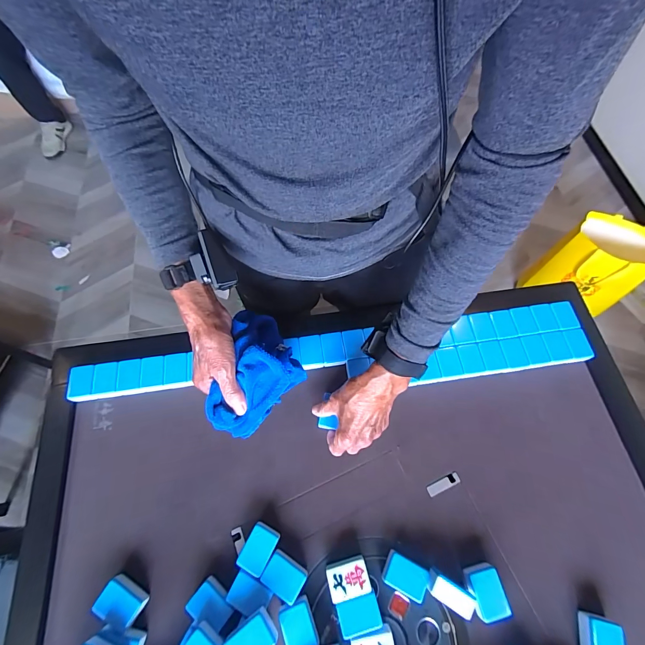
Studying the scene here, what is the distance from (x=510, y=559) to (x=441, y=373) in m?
0.270

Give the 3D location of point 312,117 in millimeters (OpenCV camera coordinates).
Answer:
(-6, -133, 215)

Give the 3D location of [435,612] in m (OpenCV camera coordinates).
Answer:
(0.151, 0.384, 0.441)

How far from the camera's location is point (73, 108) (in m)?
2.080

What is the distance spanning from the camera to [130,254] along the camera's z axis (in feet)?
5.497

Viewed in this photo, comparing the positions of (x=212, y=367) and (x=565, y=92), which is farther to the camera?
(x=212, y=367)

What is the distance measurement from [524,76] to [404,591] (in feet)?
1.802

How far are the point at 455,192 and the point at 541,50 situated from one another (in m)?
0.133

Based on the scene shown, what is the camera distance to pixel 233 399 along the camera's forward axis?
0.414m

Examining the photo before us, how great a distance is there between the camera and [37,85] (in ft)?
6.212

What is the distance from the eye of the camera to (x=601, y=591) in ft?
1.521

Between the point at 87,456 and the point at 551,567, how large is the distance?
709 mm

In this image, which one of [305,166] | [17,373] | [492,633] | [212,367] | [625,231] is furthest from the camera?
[17,373]

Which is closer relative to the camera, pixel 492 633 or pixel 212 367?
pixel 212 367

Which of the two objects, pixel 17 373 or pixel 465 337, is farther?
pixel 17 373

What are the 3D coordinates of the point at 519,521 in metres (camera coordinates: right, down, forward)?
(0.291, 0.293, 0.491)

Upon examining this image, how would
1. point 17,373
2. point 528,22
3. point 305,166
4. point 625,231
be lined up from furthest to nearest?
point 17,373 > point 625,231 > point 305,166 > point 528,22

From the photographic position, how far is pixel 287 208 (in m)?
0.318

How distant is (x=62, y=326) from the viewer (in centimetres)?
151.9

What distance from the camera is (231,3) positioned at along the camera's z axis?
15.6cm

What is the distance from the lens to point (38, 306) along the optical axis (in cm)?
155.3

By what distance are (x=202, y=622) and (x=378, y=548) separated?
0.243m

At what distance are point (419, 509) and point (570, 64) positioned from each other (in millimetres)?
518
